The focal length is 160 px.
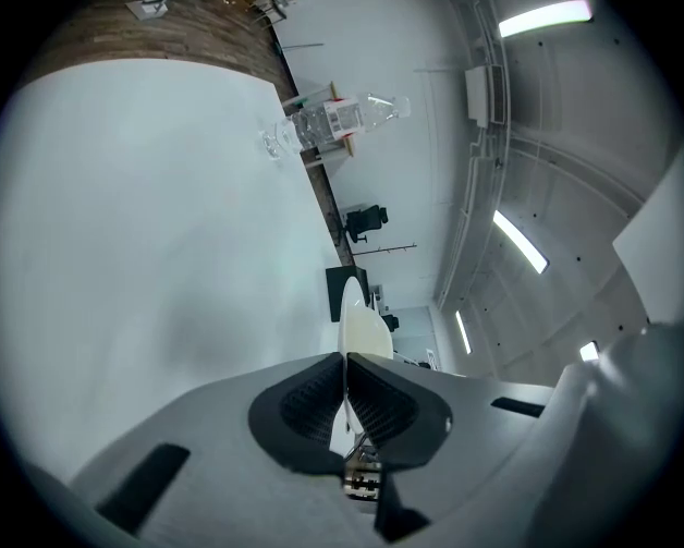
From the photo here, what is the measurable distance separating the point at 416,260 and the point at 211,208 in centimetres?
452.8

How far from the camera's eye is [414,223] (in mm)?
3350

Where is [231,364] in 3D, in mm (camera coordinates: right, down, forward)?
(-99, 81, 121)

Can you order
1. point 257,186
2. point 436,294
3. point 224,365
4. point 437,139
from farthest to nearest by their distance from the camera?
point 436,294 > point 437,139 > point 257,186 > point 224,365

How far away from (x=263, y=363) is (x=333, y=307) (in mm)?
242

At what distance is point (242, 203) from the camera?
160 mm

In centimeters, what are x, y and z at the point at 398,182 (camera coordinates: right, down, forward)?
(104.1, -170.7, 275.2)

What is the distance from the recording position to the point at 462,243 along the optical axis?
293.8 cm

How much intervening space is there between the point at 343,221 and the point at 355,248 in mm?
836

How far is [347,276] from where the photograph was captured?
0.384 metres

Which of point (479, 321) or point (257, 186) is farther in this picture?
point (479, 321)

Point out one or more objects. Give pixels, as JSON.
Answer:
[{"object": "plate", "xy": [359, 323]}, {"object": "bottle", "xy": [332, 118]}]

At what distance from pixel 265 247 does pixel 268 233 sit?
2.2 centimetres

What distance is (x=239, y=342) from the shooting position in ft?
0.444

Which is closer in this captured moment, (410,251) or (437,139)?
(437,139)

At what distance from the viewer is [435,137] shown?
206.9 cm

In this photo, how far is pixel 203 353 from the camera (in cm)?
9.8

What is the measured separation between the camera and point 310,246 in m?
0.331
